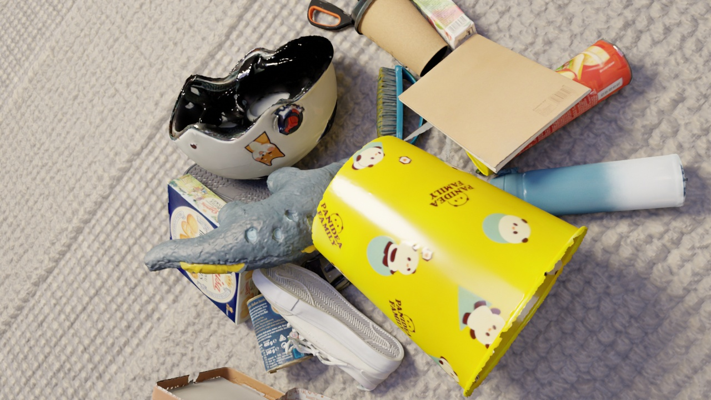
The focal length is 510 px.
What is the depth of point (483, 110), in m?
0.660
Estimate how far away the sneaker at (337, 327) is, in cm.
72.8
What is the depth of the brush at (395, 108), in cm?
76.9
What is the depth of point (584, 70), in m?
0.627
